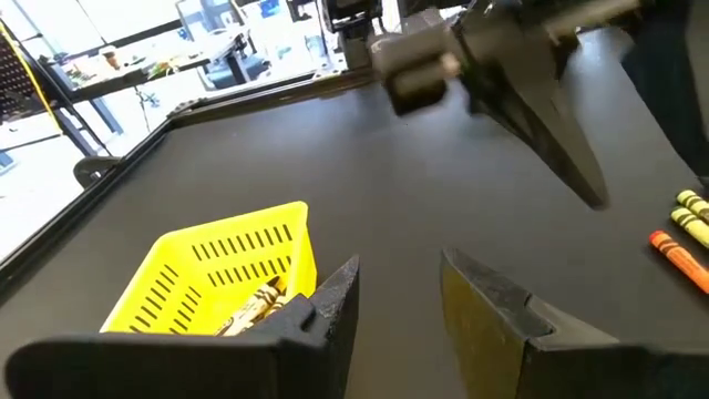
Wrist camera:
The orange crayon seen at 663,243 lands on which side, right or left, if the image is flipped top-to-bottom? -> Right
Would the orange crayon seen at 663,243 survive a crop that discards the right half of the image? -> No
